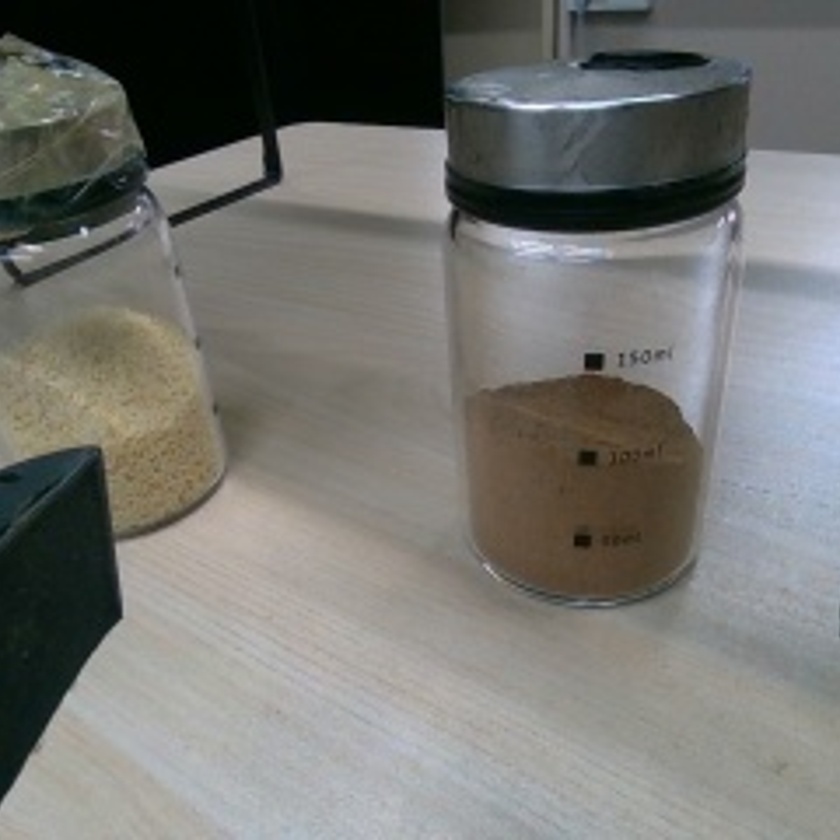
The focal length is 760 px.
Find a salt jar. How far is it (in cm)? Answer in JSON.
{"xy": [12, 145], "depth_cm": 15.6}
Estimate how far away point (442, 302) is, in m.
0.320
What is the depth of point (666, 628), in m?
0.167
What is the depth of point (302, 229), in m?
0.418
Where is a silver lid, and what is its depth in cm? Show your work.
Position in the image: (621, 120)
Opposite edges: (446, 122), (743, 122)
Size in pixels = 743 - 446 = 297 px
True size ~ 5.0 cm
Distance = focal length * true size / size in pixels = 760 * 5.0 / 297 = 12.8 cm
